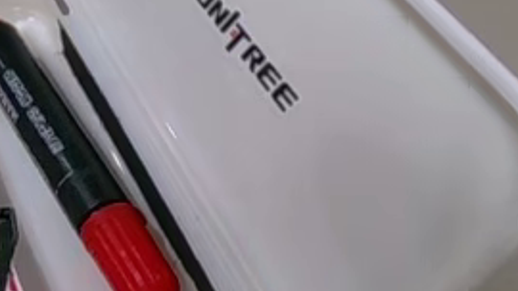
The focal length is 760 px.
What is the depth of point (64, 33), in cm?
26.5
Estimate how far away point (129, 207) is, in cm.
21.5
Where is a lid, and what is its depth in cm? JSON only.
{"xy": [346, 157], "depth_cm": 17.7}
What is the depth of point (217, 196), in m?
0.21
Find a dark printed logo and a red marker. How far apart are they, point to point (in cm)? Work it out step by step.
Dark printed logo: at (238, 43), depth: about 20.8 cm
Red marker: at (106, 221), depth: about 21.0 cm
Offset across the image: about 6.1 cm
Depth offset = 21.0 - 20.8 = 0.2 cm
Straight-line distance = sqrt(offset across the image^2 + depth offset^2) = sqrt(6.1^2 + 0.2^2) = 6.1 cm
